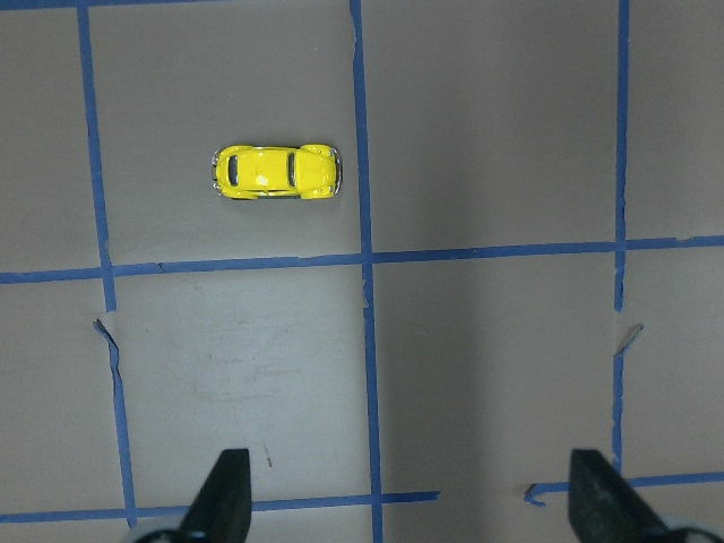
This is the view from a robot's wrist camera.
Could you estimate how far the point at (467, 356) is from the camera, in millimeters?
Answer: 506 millimeters
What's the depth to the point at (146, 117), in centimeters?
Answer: 47.2 centimeters
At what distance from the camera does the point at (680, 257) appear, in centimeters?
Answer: 50.2 centimeters
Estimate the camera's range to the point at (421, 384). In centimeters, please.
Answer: 50.8 centimeters
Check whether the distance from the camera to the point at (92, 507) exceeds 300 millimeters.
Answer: yep
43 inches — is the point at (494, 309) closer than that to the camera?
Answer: yep
